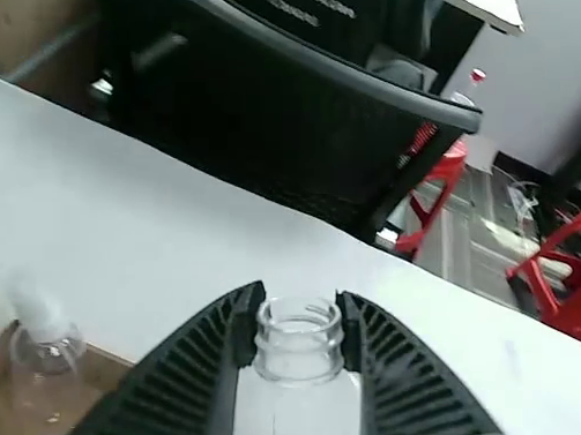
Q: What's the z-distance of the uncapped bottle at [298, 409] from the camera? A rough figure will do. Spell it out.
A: four hundred forty millimetres
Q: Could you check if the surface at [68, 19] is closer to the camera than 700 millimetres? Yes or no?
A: no
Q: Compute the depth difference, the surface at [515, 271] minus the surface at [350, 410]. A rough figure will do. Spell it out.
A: one thousand four hundred twenty-four millimetres
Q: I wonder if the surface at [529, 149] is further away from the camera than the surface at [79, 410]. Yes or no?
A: yes
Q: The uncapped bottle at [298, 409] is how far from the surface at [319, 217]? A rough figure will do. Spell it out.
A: three hundred sixty-eight millimetres
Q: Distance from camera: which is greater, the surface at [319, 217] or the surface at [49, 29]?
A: the surface at [49, 29]
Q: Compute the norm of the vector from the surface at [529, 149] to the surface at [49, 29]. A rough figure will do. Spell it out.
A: two thousand seventy-four millimetres
